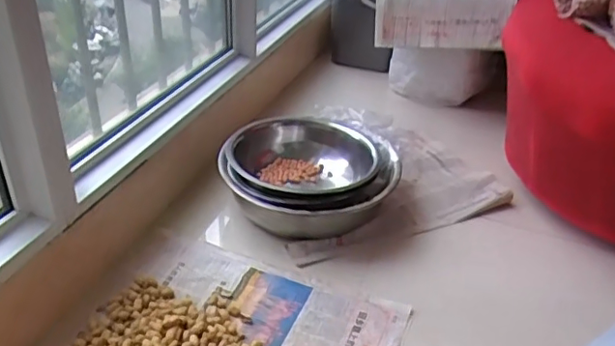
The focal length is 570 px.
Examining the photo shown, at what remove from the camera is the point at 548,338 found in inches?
40.35

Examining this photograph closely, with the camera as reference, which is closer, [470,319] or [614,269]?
[470,319]

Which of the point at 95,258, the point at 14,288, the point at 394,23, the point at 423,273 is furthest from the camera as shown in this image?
the point at 394,23

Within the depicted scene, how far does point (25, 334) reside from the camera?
88.4cm

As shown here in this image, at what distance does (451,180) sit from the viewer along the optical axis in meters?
1.369

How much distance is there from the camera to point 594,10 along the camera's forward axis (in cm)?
120.5

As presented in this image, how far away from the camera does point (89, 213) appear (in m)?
0.995

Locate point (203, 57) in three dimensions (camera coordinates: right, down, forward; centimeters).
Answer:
(-26.4, -29.3, 144.3)

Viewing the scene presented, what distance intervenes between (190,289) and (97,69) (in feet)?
1.714

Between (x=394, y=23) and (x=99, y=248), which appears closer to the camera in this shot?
(x=99, y=248)

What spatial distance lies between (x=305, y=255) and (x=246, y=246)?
13.6 centimetres

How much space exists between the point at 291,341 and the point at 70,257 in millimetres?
397

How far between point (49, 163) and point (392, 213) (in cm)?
69.3

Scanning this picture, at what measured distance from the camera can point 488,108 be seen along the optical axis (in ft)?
5.982

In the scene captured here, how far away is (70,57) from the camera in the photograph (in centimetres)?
118.5

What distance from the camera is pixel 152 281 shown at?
1.044 m

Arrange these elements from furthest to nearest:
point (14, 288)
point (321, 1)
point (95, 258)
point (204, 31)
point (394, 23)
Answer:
1. point (321, 1)
2. point (394, 23)
3. point (204, 31)
4. point (95, 258)
5. point (14, 288)

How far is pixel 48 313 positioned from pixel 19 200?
0.623 feet

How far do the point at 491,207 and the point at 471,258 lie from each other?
0.180 metres

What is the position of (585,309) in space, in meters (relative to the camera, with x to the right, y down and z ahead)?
(0.526, 0.259, 1.077)

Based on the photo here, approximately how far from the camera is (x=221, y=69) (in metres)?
1.428

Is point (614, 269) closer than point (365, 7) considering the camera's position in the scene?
Yes

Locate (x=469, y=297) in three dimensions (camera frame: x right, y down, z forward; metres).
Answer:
(0.306, 0.235, 1.075)
